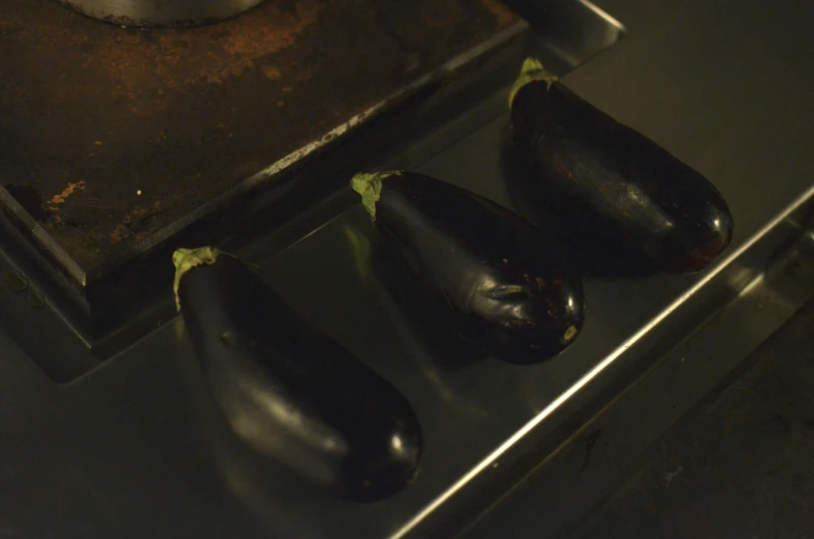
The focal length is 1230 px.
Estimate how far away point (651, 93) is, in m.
0.95
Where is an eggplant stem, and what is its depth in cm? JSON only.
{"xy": [191, 262], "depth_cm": 76.2}
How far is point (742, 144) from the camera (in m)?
0.93
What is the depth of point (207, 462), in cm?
75.2
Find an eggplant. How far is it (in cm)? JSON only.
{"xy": [293, 384], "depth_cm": 70.2}
